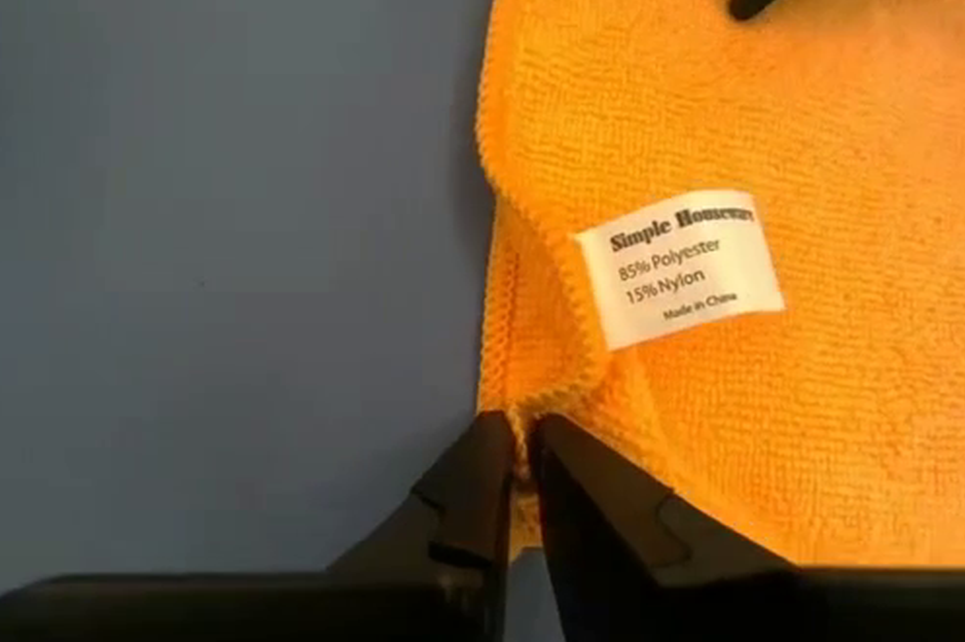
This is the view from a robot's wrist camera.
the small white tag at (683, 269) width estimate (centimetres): 3
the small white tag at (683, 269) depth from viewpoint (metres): 0.11
